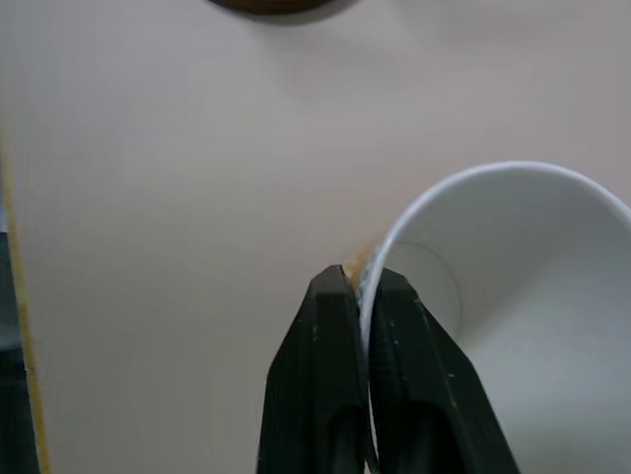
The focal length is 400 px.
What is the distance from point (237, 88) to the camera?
0.566ft

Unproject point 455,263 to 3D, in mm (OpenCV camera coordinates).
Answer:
(46, 9, 132)

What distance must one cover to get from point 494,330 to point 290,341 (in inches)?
3.44

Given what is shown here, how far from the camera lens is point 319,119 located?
0.173m

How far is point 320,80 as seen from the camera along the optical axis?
17.6cm

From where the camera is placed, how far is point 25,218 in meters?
0.158

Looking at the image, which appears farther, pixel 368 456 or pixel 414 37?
pixel 414 37

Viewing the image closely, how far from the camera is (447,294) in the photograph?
136 millimetres

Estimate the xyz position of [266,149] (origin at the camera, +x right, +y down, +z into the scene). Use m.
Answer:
(-0.021, -0.037, 0.170)

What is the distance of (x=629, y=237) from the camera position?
82 mm

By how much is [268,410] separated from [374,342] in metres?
0.021

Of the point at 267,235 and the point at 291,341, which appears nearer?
the point at 291,341

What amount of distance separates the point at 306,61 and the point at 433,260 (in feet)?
0.347

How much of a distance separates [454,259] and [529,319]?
0.092 feet

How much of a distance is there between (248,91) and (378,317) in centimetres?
13.5

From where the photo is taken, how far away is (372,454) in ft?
0.214

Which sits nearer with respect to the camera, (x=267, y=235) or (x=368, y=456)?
(x=368, y=456)

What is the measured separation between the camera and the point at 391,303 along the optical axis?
0.072 metres

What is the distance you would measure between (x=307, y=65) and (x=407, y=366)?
0.497 feet

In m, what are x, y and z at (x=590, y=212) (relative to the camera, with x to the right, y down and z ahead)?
(0.057, -0.005, 0.082)

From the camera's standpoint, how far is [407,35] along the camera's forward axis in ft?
0.598
